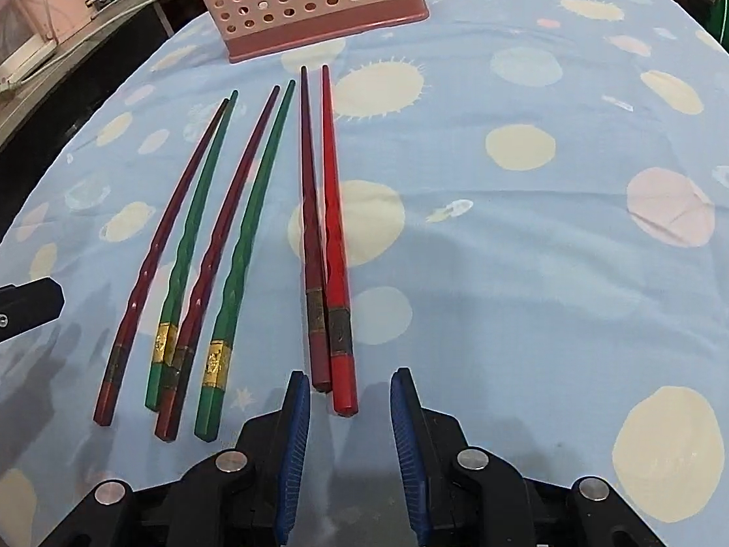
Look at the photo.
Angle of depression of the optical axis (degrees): 54
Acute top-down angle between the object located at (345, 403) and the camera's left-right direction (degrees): 87
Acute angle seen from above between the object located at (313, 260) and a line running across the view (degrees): 85
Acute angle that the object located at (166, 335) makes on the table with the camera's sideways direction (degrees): 77
